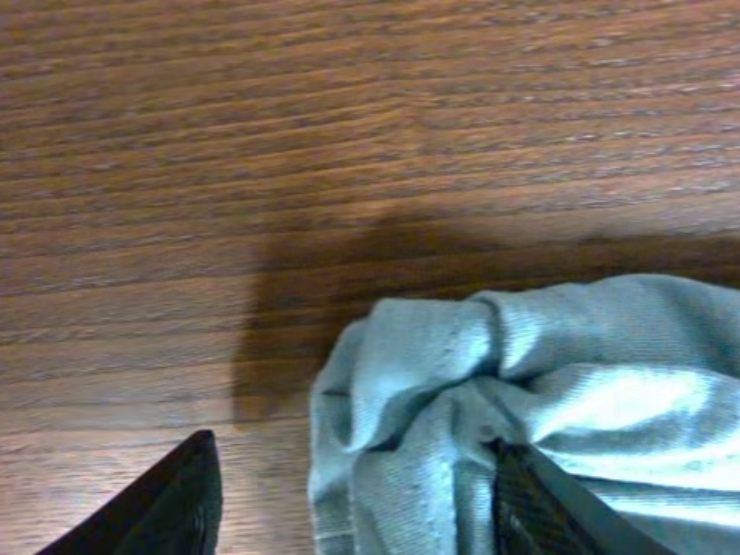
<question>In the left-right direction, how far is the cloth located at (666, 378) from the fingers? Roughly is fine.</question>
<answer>About 5 centimetres right, I think.</answer>
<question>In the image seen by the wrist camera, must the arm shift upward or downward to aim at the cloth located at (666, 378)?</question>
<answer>Direction: up.</answer>
